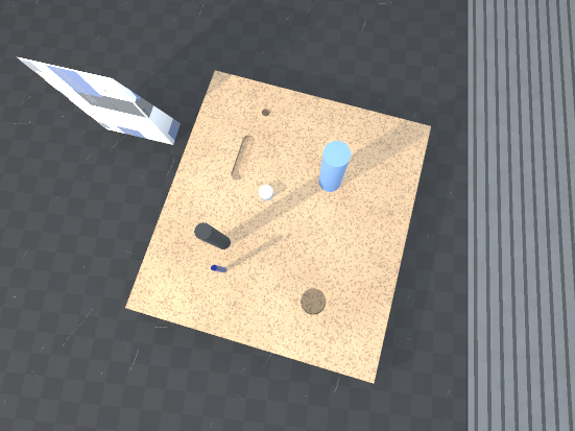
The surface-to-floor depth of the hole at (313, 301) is 1.6cm.
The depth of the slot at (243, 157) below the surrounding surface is 0.5cm.
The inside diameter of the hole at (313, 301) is 2.0cm.
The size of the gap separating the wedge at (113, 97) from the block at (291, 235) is 2.4cm.
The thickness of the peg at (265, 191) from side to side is 1.2cm.
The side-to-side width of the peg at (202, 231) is 1.1cm.
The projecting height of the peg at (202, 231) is 6.6cm.
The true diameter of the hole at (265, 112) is 0.7cm.
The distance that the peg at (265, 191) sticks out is 0.8cm.
